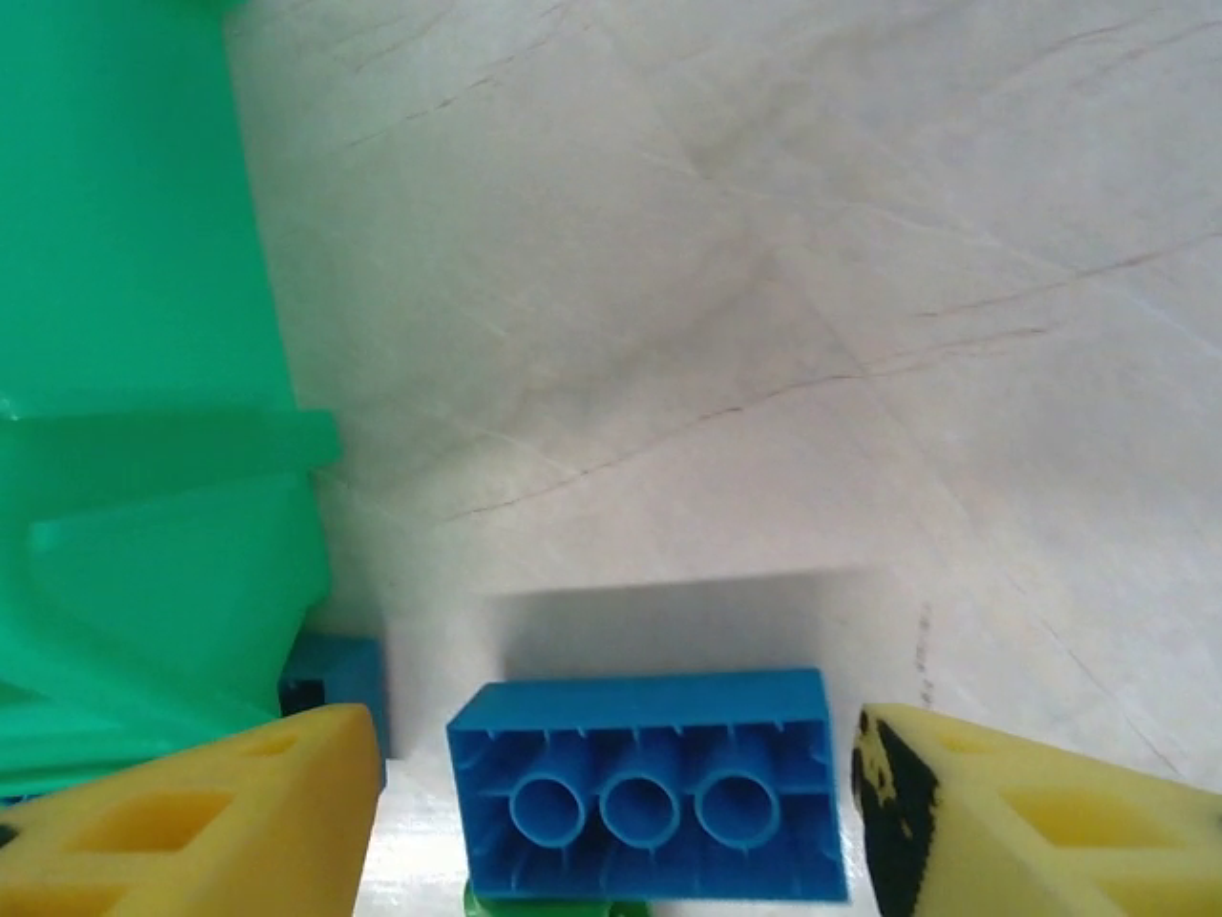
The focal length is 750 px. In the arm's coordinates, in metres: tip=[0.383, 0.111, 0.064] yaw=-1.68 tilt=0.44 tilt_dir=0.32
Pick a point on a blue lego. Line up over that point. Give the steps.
Blue lego: pixel (676, 784)
Going straight down, the gripper lands at: (663, 628)
Offset right in the image ≈ 0.005 m
Offset up in the image ≈ -0.021 m
Image right, in the arm's axes = (cos(yaw), sin(yaw)) = (cos(-1.68), sin(-1.68)) = (-0.109, -0.994)
Image up, in the arm's axes = (-sin(yaw), cos(yaw)) = (0.994, -0.109)
Move = offset right * image right + offset up * image up = 0.005 * (-0.109, -0.994) + (-0.021) * (0.994, -0.109) = (-0.021, -0.003) m
New position = tip + move = (0.383, 0.111) + (-0.021, -0.003) = (0.362, 0.108) m
Length of the move = sqrt((-0.021)^2 + (-0.003)^2) = 0.021 m
Lined up already (within 0.02 m)? 0.021 >= 0.02, so no
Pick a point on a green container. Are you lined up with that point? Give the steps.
Green container: pixel (163, 554)
Going straight down, the gripper lands at: (663, 628)
Offset right in the image ≈ -0.064 m
Offset up in the image ≈ 0.021 m
Image right, in the arm's axes = (cos(yaw), sin(yaw)) = (cos(-1.68), sin(-1.68)) = (-0.109, -0.994)
Image up, in the arm's axes = (-sin(yaw), cos(yaw)) = (0.994, -0.109)
Move = offset right * image right + offset up * image up = -0.064 * (-0.109, -0.994) + 0.021 * (0.994, -0.109) = (0.028, 0.061) m
New position = tip + move = (0.383, 0.111) + (0.028, 0.061) = (0.411, 0.172) m
Length of the move = sqrt(0.028^2 + 0.061^2) = 0.067 m
Lined up (within 0.02 m)? 0.067 >= 0.02, so no
